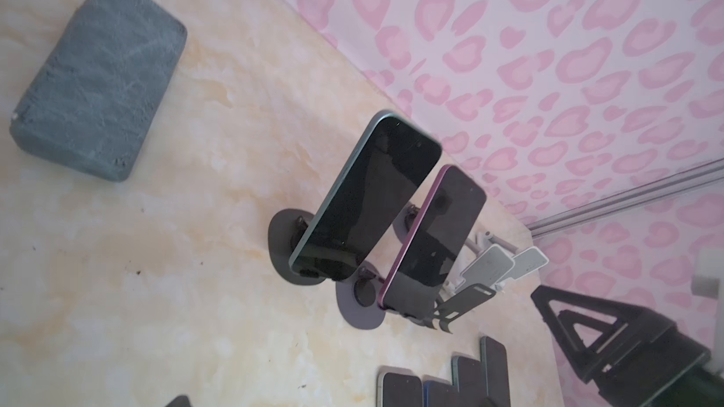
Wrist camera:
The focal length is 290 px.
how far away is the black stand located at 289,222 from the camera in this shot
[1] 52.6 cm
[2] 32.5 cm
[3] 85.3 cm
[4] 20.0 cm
2
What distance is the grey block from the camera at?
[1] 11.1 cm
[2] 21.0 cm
2
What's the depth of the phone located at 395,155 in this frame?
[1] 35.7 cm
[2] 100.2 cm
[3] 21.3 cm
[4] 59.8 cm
3
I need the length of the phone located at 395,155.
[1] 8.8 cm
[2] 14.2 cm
2
